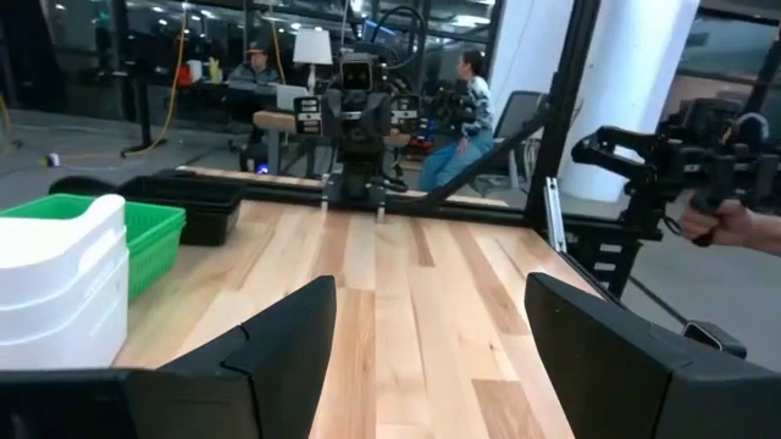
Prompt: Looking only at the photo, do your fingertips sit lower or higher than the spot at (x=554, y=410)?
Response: Higher

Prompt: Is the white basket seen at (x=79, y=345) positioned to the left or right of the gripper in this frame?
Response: Left

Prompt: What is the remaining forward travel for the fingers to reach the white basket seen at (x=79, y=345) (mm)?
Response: 133 mm

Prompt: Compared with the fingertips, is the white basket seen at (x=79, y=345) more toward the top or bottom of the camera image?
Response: Bottom

